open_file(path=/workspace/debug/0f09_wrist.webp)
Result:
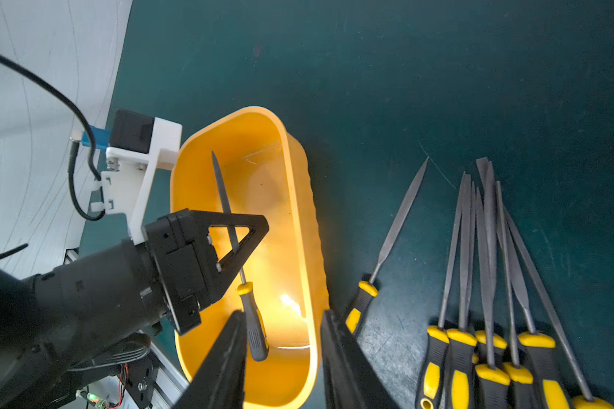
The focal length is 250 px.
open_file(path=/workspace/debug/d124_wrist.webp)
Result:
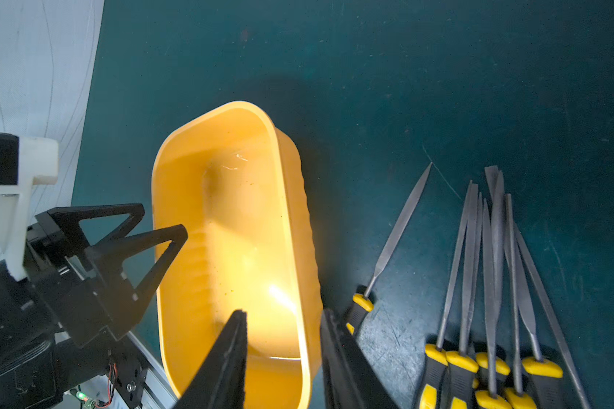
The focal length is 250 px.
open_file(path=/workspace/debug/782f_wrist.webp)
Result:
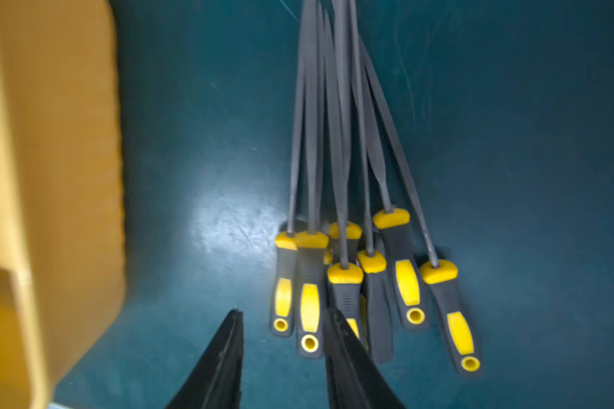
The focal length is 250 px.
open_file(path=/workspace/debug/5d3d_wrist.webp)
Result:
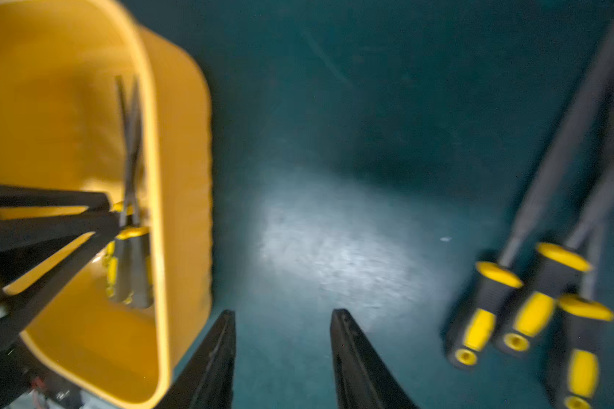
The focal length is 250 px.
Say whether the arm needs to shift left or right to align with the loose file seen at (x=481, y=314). right
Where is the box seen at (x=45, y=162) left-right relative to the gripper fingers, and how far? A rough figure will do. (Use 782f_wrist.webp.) left: 9 cm
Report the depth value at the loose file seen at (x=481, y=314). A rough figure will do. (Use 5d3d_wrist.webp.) ~14 cm
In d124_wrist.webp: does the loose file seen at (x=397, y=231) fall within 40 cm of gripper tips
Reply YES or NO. YES
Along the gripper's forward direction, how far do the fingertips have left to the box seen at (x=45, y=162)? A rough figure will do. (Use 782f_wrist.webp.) ~3 cm
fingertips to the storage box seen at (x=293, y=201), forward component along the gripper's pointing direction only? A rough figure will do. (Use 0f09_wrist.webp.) ~12 cm
